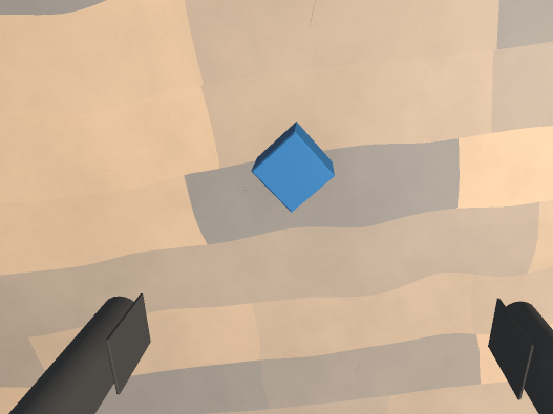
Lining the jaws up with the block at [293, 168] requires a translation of 0.014 m left and 0.023 m up.
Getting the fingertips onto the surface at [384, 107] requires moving 0.034 m right, 0.049 m up and 0.128 m forward.
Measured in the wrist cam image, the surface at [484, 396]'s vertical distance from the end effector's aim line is 0.154 m down.
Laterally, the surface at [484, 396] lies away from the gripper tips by 0.118 m right.
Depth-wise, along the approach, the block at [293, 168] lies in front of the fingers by 0.098 m.
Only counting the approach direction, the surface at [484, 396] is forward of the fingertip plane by 0.135 m.
